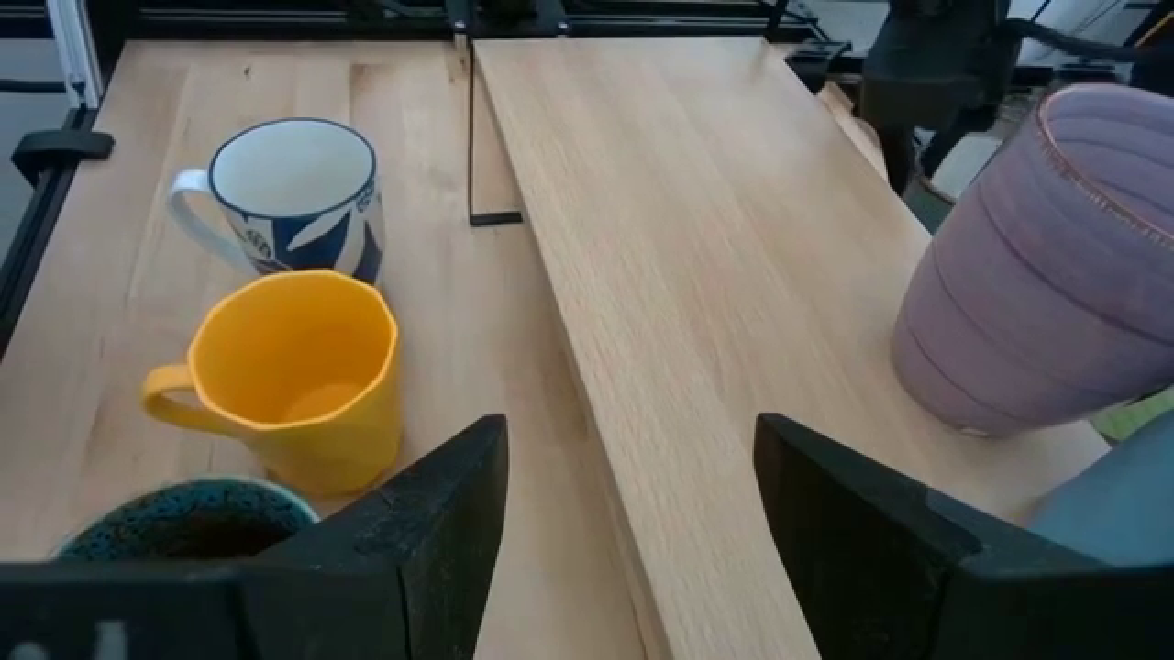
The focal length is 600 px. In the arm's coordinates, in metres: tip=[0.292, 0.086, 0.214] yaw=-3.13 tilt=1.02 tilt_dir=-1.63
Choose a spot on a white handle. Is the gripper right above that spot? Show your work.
White handle: at (217, 244)
Going straight down, the gripper lands: below the image
Offset right in the image ≈ -0.211 m
Offset up in the image ≈ 0.206 m
Image right, in the arm's axes = (cos(yaw), sin(yaw)) = (cos(-3.13), sin(-3.13)) = (-1.000, -0.012)
Image up, in the arm's axes = (-sin(yaw), cos(yaw)) = (0.012, -1.000)
Move = offset right × image right + offset up × image up = -0.211 × (-1.000, -0.012) + 0.206 × (0.012, -1.000) = (0.213, -0.203) m
Goal = tip + move = (0.292, 0.086) + (0.213, -0.203) = (0.505, -0.117) m
Length of the move = √(0.213² + (-0.203)²) = 0.294 m
Lined up (within 0.02 m)? 0.294 ≥ 0.02, so no
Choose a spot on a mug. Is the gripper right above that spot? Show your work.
Mug: at (290, 176)
Going straight down, the gripper lands: below the image
Offset right in the image ≈ -0.169 m
Offset up in the image ≈ 0.237 m
Image right, in the arm's axes = (cos(yaw), sin(yaw)) = (cos(-3.13), sin(-3.13)) = (-1.000, -0.012)
Image up, in the arm's axes = (-sin(yaw), cos(yaw)) = (0.012, -1.000)
Move = offset right × image right + offset up × image up = -0.169 × (-1.000, -0.012) + 0.237 × (0.012, -1.000) = (0.172, -0.235) m
Goal = tip + move = (0.292, 0.086) + (0.172, -0.235) = (0.464, -0.149) m
Length of the move = √(0.172² + (-0.235)²) = 0.291 m
Lined up (within 0.02 m)? 0.291 ≥ 0.02, so no
